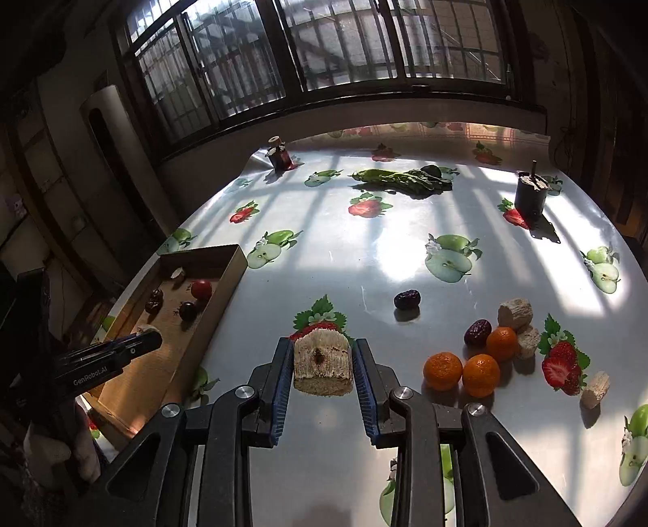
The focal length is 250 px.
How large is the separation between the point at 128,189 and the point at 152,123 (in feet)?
2.008

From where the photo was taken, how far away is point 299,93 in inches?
44.42

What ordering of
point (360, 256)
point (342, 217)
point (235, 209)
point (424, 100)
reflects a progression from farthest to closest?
point (424, 100), point (235, 209), point (342, 217), point (360, 256)

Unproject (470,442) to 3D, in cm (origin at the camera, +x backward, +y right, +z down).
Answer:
(-4.9, 4.2, 4.5)

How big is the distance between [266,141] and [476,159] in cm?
118.6

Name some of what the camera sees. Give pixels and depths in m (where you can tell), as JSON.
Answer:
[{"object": "red date", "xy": [478, 332], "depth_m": 0.183}, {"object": "glossy fruit-print cloth", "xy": [364, 259], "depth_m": 0.307}, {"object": "dark date", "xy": [407, 300], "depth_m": 0.232}, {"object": "small dark jar", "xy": [280, 156], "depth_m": 0.620}, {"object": "dark cup", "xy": [531, 197]}, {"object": "beige chunk", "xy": [321, 360], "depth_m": 0.096}]

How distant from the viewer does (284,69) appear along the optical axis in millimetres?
1022

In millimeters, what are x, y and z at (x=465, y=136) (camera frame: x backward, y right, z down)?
(-459, 357, -352)

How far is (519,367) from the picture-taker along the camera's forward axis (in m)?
0.162

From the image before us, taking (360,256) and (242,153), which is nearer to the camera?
(360,256)

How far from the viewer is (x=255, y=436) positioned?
0.061 meters

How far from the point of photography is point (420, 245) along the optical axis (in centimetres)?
30.0

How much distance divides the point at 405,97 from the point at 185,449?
1309 millimetres

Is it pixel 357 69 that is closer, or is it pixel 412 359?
pixel 412 359

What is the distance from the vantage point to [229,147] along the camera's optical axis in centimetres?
134.8

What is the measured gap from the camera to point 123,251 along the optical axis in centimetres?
155.3

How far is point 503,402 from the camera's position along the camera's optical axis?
0.147m

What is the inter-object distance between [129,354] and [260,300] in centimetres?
17.0
